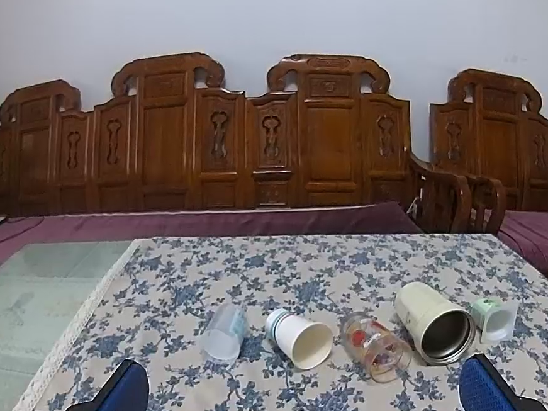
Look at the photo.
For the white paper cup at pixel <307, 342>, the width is 6 centimetres.
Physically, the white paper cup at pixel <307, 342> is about 10 centimetres in length.
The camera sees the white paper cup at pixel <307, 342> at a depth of 52 centimetres.
